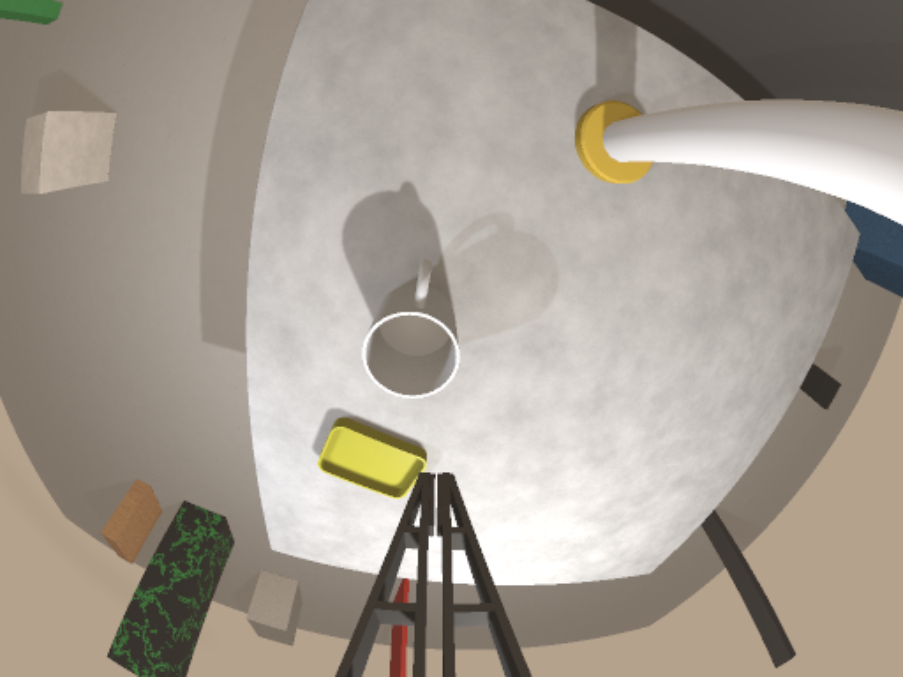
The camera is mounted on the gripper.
The side offset from the fingertips to the mug at x=413, y=341 works out to 31 mm to the left.
Relative to my fingers, the spot at pixel x=619, y=431 is on my right.
The lateral offset of the tray at x=371, y=459 from the gripper fingertips is 102 mm to the left.
Taken left-right from the claw, the spot at pixel x=600, y=379 is located 206 mm to the right.
Lining my fingers up with the spot at pixel x=660, y=297 takes a sideways move of 271 mm to the right.
The along-axis distance from the fingertips to the spot at pixel x=600, y=379 works out to 257 mm.
Along where the gripper points, the separation between its tips and the mug at x=413, y=341 is 250 mm.
